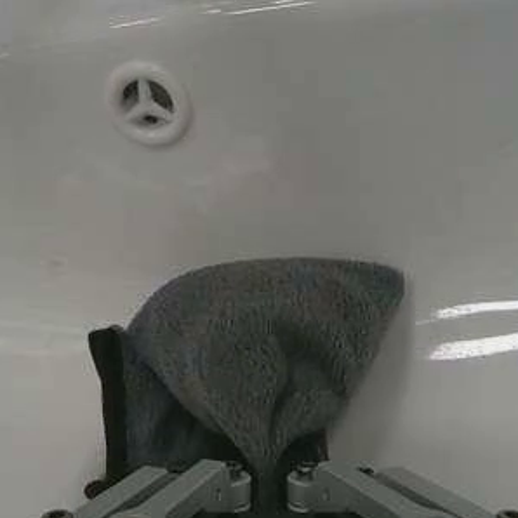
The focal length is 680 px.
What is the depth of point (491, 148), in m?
0.20
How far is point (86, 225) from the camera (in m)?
0.24
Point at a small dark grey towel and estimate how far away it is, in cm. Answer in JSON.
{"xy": [244, 357], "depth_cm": 17.3}
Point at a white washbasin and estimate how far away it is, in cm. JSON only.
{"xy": [503, 91], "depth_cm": 18.5}
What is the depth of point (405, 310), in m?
0.23
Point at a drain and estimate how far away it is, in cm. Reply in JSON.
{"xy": [148, 101], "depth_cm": 21.4}
